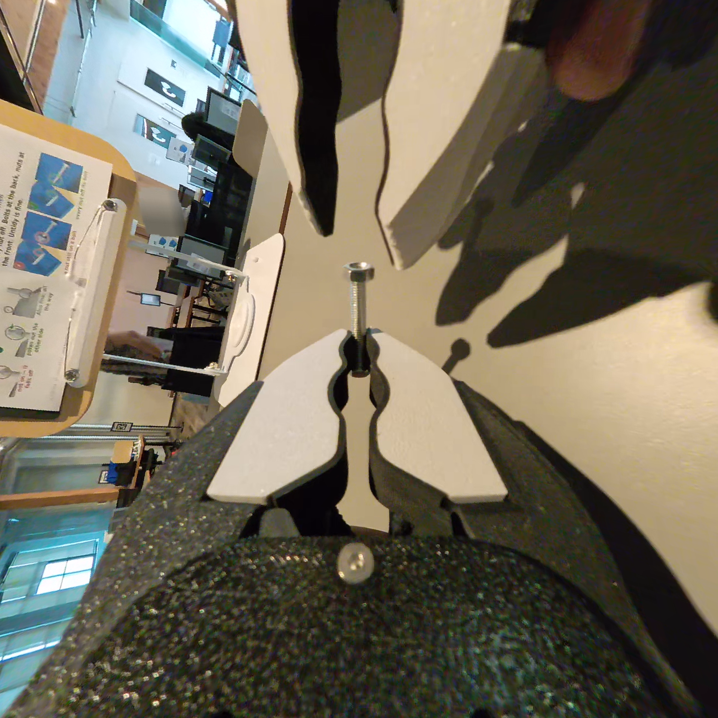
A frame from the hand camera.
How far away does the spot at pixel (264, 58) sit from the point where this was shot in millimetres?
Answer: 80 mm
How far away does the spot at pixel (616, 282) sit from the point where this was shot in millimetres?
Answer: 101 mm
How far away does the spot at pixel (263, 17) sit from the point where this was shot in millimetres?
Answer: 75 mm
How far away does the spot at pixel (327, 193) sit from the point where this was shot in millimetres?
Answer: 103 mm
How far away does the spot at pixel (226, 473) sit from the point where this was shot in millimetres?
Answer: 68 mm
